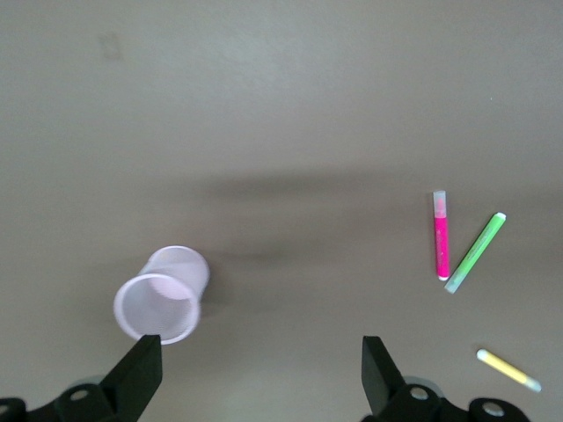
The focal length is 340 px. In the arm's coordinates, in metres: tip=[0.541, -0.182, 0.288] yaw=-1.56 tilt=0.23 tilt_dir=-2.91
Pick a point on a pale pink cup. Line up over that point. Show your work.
Pale pink cup: at (163, 294)
Where the gripper would land: (264, 193)
Offset right in the image: about -0.143 m
Offset up in the image: about -0.135 m
Image right, in the arm's axes = (cos(yaw), sin(yaw)) = (cos(-1.56), sin(-1.56)) = (0.011, -1.000)
Image up, in the arm's axes = (-sin(yaw), cos(yaw)) = (1.000, 0.011)
Move = offset right * image right + offset up * image up = -0.143 * (0.011, -1.000) + (-0.135) * (1.000, 0.011) = (-0.137, 0.142) m
Goal = tip + move = (0.541, -0.182) + (-0.137, 0.142) = (0.404, -0.040) m
Length of the move = sqrt((-0.137)^2 + 0.142^2) = 0.197 m
Lined up already (within 0.02 m)? 0.197 >= 0.02, so no
